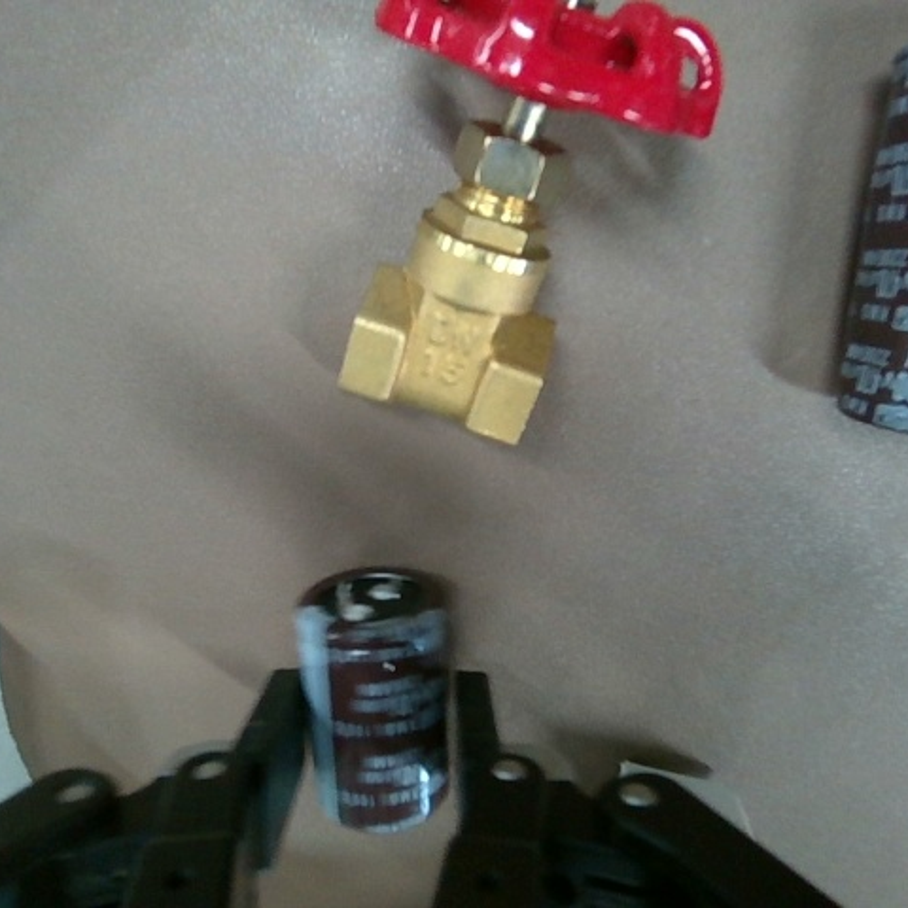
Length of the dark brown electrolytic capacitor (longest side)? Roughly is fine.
2 inches
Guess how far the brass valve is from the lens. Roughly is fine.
5 inches
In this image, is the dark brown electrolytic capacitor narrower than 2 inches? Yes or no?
yes
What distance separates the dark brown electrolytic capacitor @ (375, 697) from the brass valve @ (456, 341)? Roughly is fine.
3 inches
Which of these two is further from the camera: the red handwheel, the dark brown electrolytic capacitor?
the dark brown electrolytic capacitor
